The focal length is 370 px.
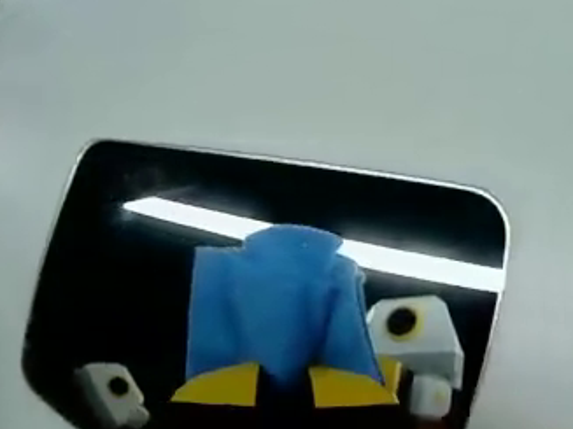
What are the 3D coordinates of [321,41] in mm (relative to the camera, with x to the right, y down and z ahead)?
(19, -91, 179)

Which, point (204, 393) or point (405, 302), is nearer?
point (204, 393)

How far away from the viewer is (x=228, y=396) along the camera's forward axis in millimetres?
83

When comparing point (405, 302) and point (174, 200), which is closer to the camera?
point (405, 302)

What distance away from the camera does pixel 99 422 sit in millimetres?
148

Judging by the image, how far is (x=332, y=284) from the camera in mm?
115

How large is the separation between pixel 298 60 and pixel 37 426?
268mm

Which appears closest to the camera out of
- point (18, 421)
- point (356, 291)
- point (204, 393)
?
point (204, 393)

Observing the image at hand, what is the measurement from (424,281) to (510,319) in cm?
3.9

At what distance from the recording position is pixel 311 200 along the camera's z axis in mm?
149

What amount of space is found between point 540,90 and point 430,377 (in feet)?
0.442

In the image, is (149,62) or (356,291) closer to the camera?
(356,291)

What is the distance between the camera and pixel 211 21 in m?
0.209

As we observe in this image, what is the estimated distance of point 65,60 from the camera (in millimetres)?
259

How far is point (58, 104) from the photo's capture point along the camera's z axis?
23.9cm

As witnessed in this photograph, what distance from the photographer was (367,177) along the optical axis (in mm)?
145

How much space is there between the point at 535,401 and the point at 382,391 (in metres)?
0.075

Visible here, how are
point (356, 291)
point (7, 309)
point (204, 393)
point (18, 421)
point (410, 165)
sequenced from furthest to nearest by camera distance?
1. point (7, 309)
2. point (18, 421)
3. point (410, 165)
4. point (356, 291)
5. point (204, 393)

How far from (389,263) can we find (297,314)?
44 millimetres

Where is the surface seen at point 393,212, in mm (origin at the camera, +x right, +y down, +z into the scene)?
(41, 0, 137)

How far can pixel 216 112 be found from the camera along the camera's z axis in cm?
18.5

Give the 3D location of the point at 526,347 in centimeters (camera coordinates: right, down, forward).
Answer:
(9.1, 5.1, 11.2)

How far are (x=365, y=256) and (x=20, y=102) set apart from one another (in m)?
0.328
